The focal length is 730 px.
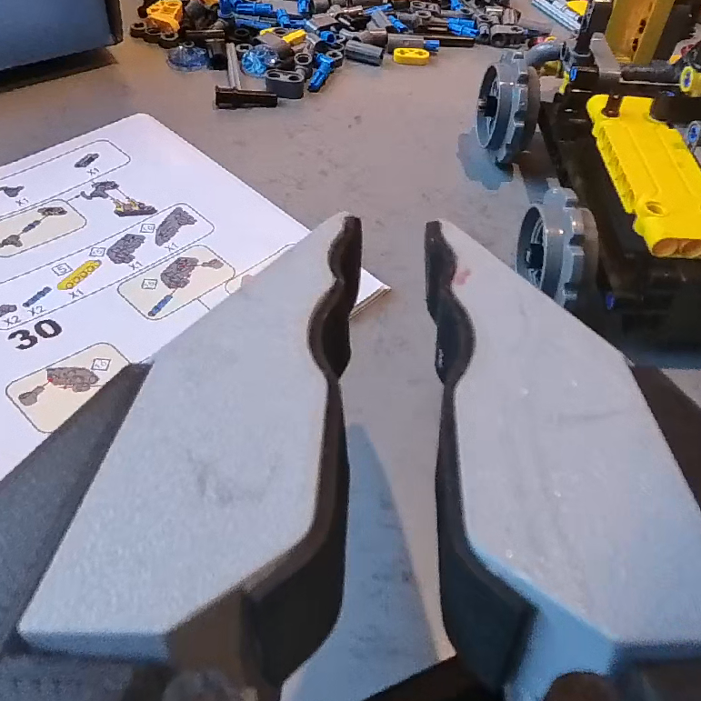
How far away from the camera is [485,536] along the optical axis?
0.07 m

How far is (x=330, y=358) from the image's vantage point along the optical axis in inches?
4.49

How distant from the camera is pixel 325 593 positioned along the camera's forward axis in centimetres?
7.8

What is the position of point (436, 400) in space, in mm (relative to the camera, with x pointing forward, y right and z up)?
(197, 24, -12)

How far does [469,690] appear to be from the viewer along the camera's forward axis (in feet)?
0.53

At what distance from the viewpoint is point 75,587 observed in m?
0.07

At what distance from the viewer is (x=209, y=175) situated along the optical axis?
0.25m

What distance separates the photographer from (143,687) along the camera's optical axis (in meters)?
0.07

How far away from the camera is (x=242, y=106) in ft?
0.93

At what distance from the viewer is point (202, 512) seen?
0.08 metres
